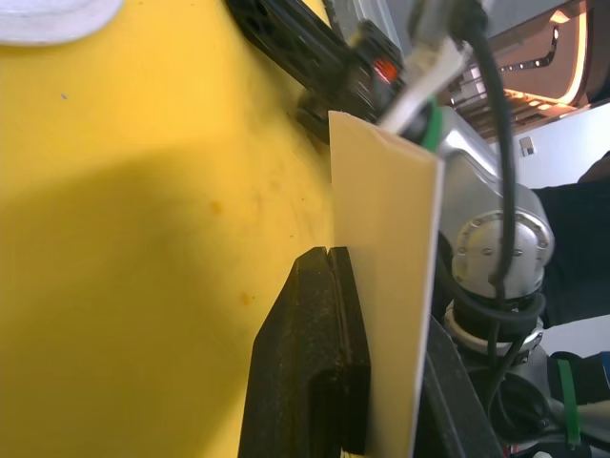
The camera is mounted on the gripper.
Which one is more distant from the lens: point (288, 25) or point (207, 271)? Use a full sentence.
Out of point (288, 25) and point (207, 271), the one further from the camera is point (288, 25).
Next, the distance between point (29, 119) and point (207, 271). Use a full sentence.
The Euclidean distance from point (29, 119) to point (207, 271) measures 6.7cm.
Let me know the depth of point (427, 133). Use a full sentence.
The photo places point (427, 133) at a depth of 21.5cm.
Depth-wise, which is further back, point (92, 185) or point (354, 441)? Use a full sentence.
Of the two, point (92, 185) and point (354, 441), the farther is point (92, 185).
